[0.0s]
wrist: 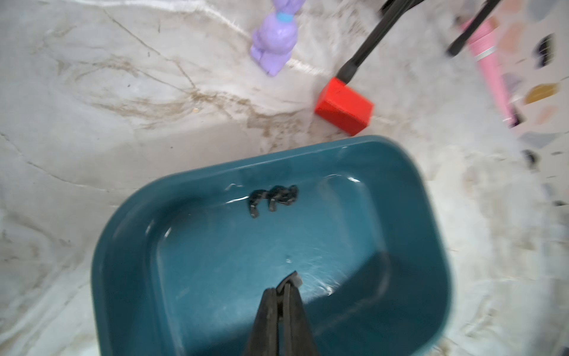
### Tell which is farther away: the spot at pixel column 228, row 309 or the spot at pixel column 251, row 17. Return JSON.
{"answer": "spot at pixel column 251, row 17"}

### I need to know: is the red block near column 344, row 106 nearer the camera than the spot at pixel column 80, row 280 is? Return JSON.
{"answer": false}

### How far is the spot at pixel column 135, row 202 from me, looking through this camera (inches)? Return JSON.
{"answer_in": 4.5}

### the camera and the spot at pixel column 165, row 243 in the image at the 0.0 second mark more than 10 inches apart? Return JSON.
{"answer": false}

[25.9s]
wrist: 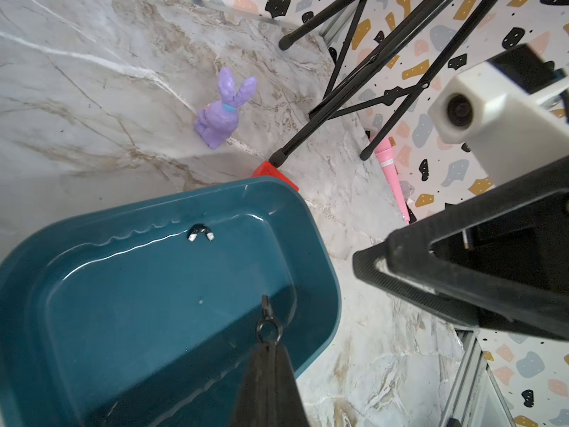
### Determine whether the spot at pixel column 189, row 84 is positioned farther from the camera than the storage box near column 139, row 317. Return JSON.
{"answer": true}

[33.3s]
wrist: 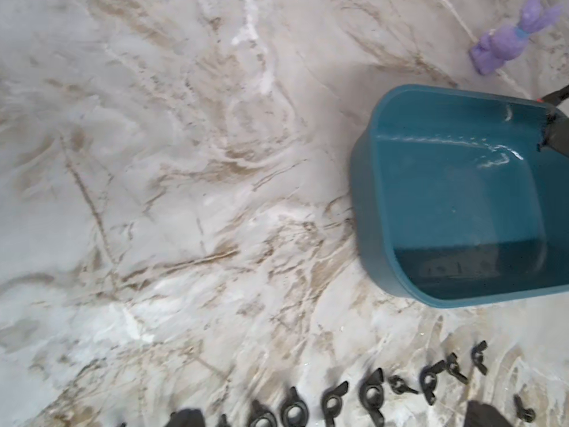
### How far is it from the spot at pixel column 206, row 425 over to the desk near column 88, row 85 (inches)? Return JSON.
{"answer_in": 9.1}

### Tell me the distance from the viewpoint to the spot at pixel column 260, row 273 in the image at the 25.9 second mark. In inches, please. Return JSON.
{"answer_in": 10.6}

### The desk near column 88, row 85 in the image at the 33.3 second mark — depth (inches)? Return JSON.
{"answer_in": 11.5}

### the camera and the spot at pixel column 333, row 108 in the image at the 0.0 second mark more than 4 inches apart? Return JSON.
{"answer": true}

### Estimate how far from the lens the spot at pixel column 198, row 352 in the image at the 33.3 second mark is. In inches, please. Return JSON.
{"answer_in": 10.7}

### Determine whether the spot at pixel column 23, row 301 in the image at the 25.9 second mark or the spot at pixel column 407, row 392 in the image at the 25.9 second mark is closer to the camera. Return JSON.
{"answer": "spot at pixel column 23, row 301 in the image at the 25.9 second mark"}

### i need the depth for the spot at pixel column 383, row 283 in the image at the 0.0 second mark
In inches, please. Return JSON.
{"answer_in": 8.2}

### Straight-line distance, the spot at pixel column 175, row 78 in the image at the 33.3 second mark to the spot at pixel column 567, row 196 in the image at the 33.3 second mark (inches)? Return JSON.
{"answer_in": 14.7}

